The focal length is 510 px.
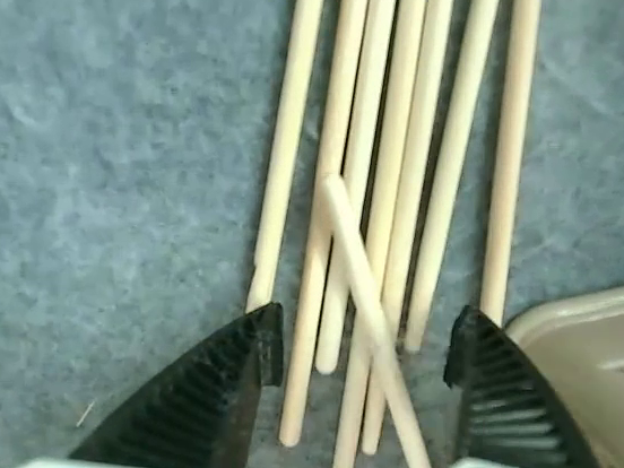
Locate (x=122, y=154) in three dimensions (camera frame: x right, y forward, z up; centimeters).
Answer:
(-4.3, 11.6, 1.8)

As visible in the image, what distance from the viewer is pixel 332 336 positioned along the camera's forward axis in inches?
5.08

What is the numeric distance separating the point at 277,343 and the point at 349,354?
0.020m

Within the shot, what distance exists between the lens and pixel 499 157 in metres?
0.122

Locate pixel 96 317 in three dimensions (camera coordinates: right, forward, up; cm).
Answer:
(-5.3, 12.6, -2.0)

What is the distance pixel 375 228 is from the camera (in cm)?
12.3

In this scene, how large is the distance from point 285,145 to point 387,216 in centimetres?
3.0

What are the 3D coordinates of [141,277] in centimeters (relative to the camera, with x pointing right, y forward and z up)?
(-4.1, 12.4, -1.1)

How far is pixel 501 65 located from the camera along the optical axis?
0.119m

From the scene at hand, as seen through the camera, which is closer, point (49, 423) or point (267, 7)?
point (267, 7)

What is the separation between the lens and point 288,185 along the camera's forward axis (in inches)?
4.65

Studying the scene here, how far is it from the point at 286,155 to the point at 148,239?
0.039m

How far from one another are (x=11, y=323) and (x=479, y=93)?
125mm

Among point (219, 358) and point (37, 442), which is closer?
point (219, 358)

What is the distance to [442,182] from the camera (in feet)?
0.397

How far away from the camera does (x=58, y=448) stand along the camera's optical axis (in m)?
0.134

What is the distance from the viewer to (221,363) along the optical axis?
103mm

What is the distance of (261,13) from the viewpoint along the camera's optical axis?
111 mm

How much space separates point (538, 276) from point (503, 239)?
0.058 ft
